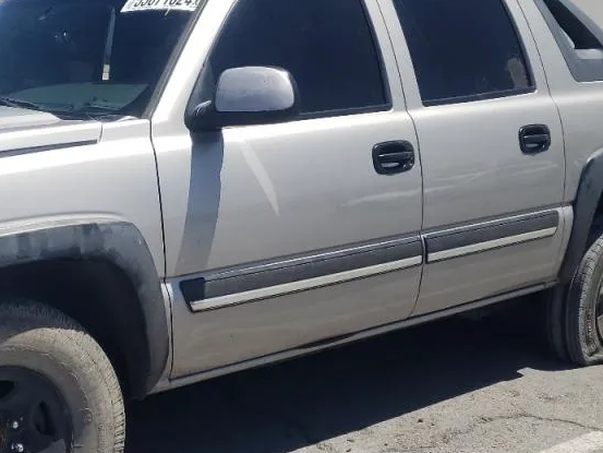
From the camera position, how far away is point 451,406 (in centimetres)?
518

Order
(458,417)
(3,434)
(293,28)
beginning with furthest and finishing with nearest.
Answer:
(458,417) > (293,28) > (3,434)

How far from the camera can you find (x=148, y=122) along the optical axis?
3.67 metres

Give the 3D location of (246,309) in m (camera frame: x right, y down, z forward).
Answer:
(-0.19, 0.29, 3.92)

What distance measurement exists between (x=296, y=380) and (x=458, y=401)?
0.76m

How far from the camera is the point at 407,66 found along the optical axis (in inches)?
181

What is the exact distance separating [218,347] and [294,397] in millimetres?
1365

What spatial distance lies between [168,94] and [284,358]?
1.11 meters

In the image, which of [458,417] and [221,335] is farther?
[458,417]

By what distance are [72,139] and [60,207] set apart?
0.81 ft

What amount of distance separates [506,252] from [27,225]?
7.88 ft

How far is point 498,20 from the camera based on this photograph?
5.16 metres

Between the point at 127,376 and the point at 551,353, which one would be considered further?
the point at 551,353

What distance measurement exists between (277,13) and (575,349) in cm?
249

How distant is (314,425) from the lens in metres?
4.86

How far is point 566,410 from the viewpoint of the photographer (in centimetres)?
521

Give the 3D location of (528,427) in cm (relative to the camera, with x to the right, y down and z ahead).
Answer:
(96, 86, 497)

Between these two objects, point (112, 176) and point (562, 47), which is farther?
point (562, 47)

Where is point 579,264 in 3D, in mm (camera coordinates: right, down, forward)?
(1289, 181, 5514)

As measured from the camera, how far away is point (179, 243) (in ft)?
12.0

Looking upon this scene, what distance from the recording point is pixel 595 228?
569cm

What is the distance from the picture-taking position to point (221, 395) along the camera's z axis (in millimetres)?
5200

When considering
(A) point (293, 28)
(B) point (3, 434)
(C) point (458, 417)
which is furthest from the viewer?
(C) point (458, 417)
